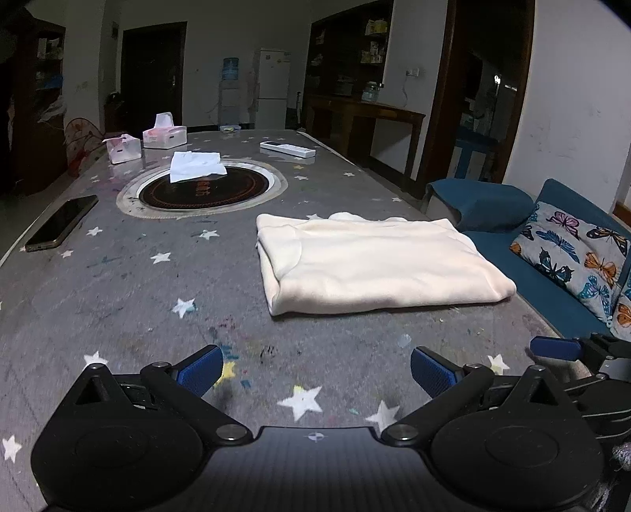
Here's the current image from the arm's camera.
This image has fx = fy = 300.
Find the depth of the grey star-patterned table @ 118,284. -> 244 mm
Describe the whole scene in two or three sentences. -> A large grey table with white stars fills most of the view, holding a folded cream garment, a phone, tissue packs and a dark round panel with white paper or cloth on it. A blue sofa with butterfly-print cushions is on the right. Further back are a wooden desk, shelves, a water dispenser, a fridge and a dark door.
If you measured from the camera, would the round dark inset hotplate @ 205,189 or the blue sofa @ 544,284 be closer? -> the round dark inset hotplate
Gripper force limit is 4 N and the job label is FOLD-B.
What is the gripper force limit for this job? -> 4 N
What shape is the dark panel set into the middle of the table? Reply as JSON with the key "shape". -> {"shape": "round"}
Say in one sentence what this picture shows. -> A folded cream garment lies on a grey star-patterned table in a living space, with a black gripper in the foreground.
